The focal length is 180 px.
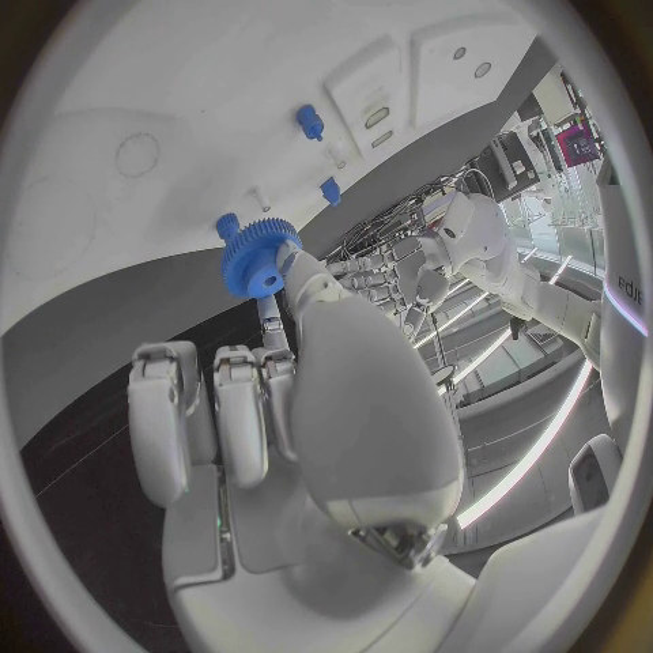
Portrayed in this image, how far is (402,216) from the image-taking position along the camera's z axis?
1.901 ft

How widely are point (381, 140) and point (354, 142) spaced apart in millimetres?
30

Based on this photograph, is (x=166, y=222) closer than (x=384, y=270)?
Yes

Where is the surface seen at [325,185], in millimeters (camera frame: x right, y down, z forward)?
(6, -131, 190)

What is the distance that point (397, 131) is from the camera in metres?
0.137

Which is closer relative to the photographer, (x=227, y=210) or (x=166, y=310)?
(x=227, y=210)

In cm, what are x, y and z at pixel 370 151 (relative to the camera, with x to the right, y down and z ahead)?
(5.3, -14.9, 15.8)

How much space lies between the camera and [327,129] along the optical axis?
0.115m

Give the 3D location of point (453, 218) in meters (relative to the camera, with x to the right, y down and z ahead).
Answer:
(0.169, -0.110, 0.181)

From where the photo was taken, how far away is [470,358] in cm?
334.3

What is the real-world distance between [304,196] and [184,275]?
164mm

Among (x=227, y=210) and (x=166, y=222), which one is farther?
(x=227, y=210)

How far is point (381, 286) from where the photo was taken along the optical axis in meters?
0.299

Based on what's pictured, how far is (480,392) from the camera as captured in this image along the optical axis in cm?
262.7

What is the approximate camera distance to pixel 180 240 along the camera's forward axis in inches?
4.91

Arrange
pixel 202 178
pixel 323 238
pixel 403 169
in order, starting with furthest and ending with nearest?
1. pixel 323 238
2. pixel 403 169
3. pixel 202 178

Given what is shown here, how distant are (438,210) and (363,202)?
61.5 cm

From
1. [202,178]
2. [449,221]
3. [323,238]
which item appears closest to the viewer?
[202,178]

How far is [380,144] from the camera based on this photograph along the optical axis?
0.496ft

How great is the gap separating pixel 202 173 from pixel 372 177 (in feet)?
0.829

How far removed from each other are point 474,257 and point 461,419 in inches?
141.36

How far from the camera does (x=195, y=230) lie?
130 mm

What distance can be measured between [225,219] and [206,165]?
0.183ft
